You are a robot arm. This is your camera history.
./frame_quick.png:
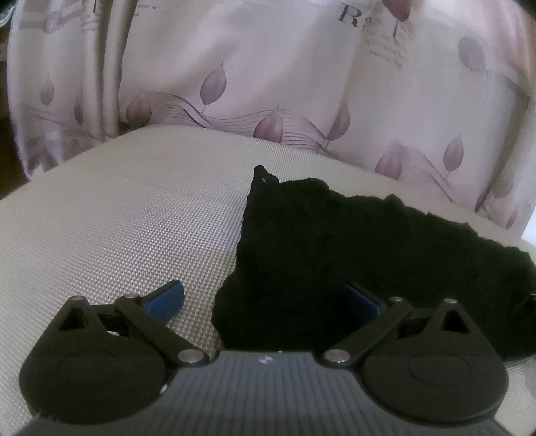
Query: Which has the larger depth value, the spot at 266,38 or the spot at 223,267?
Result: The spot at 266,38.
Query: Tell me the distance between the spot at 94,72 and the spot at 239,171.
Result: ~0.408 meters.
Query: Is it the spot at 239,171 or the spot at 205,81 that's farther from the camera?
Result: The spot at 205,81.
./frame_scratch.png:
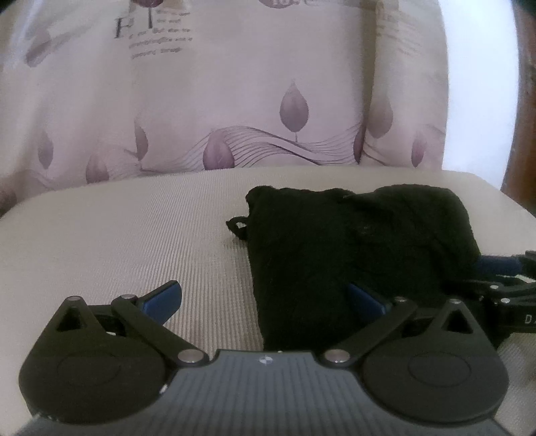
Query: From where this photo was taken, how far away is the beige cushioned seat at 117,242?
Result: ~0.252 meters.
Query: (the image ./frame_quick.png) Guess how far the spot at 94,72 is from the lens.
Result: ~0.365 meters.
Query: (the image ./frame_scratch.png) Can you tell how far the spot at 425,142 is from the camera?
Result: ~0.464 meters.
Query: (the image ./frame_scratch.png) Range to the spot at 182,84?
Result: ~0.352 meters.
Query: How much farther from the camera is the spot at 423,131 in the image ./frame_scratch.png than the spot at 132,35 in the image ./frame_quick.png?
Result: 0.122 meters.
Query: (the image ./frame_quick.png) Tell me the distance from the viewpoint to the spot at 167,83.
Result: ~0.421 meters.
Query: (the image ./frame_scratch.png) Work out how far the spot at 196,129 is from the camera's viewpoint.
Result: ~0.406 meters.
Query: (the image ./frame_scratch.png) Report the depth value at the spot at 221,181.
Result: ~0.389 meters.
